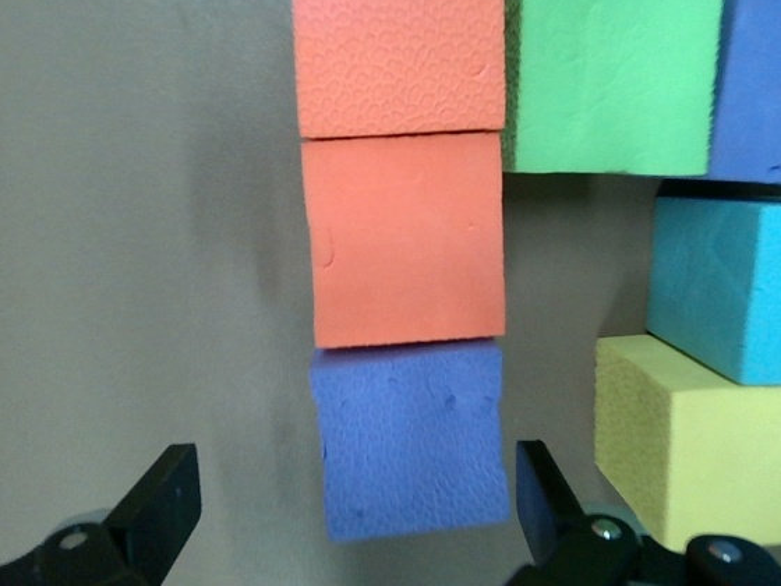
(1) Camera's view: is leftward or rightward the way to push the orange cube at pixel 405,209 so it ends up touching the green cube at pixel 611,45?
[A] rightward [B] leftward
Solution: A
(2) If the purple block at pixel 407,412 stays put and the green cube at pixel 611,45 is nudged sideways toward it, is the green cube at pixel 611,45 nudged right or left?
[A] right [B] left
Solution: B
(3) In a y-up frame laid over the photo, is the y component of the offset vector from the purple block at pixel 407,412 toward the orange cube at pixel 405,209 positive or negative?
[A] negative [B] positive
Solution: B
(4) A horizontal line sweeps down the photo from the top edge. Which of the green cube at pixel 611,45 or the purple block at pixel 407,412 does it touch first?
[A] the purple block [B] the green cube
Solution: B
